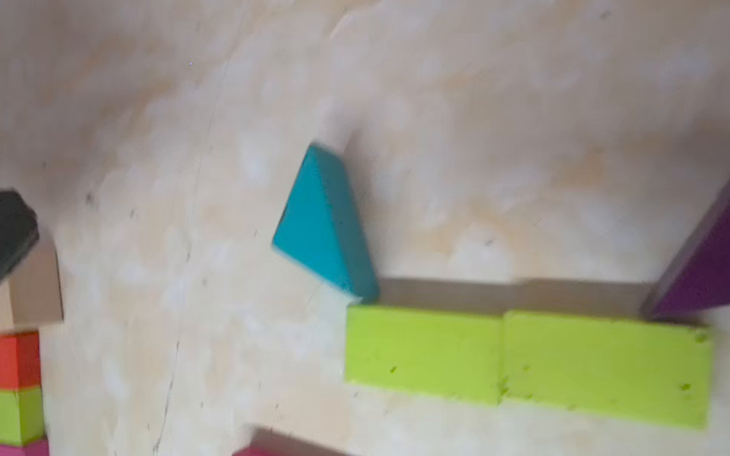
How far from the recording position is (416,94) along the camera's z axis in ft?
0.70

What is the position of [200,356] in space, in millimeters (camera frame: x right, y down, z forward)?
(-82, 60, 243)

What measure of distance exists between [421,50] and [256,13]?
0.272 feet

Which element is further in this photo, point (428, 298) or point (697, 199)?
point (428, 298)

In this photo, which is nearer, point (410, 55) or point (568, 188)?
point (568, 188)

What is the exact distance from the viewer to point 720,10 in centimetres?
17.9

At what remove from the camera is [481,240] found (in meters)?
0.20

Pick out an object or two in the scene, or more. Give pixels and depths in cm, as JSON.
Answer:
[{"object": "teal wedge", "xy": [324, 224], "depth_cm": 19.0}]

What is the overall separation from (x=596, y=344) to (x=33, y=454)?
0.30 meters

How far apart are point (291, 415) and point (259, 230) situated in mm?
81

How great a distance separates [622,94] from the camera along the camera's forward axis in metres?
0.19

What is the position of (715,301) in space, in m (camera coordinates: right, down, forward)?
(0.095, 0.020, 0.146)

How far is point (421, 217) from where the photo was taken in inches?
8.19

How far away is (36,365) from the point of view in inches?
11.15

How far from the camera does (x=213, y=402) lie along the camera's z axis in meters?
0.24

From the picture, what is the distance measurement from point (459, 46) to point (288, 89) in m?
0.07

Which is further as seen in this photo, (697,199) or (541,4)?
(541,4)

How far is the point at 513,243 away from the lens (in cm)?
19.5
